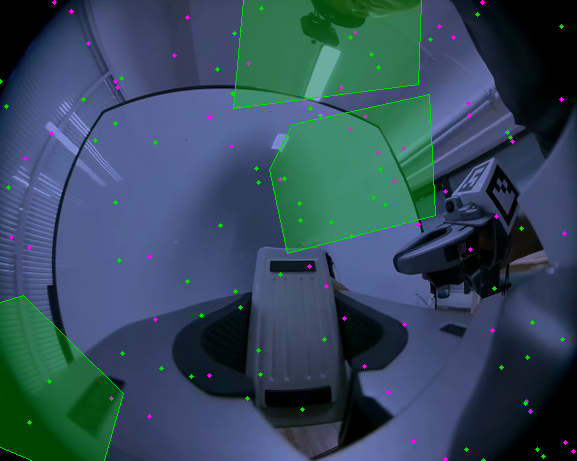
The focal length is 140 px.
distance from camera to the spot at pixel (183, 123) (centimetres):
23.7
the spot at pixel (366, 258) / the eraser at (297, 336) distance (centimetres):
29.6
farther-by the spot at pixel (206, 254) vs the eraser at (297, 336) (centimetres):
14.1
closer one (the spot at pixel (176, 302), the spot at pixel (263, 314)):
spot at pixel (263, 314)
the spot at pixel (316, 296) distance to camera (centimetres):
7.5
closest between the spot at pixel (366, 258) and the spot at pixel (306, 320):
spot at pixel (306, 320)
